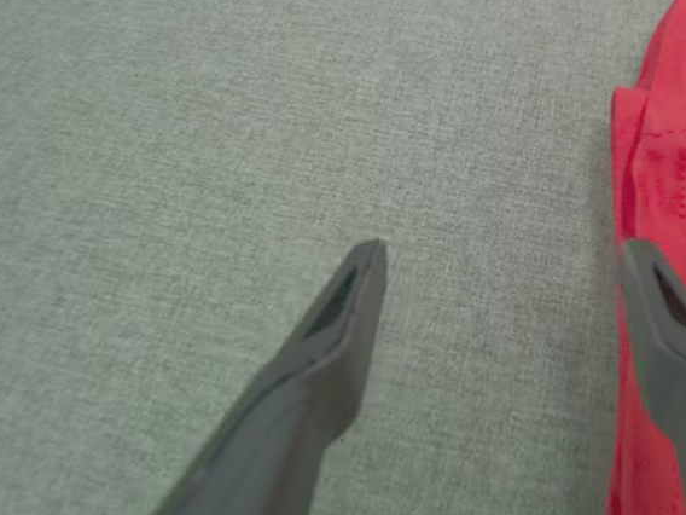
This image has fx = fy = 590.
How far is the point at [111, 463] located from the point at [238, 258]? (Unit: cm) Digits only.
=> 4.8
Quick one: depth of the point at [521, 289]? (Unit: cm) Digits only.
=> 12.7
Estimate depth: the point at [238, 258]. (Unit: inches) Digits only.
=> 5.7
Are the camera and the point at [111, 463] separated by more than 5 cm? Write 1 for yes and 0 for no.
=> 1
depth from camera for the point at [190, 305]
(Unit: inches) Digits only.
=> 5.6
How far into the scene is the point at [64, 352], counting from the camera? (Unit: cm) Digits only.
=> 14.1
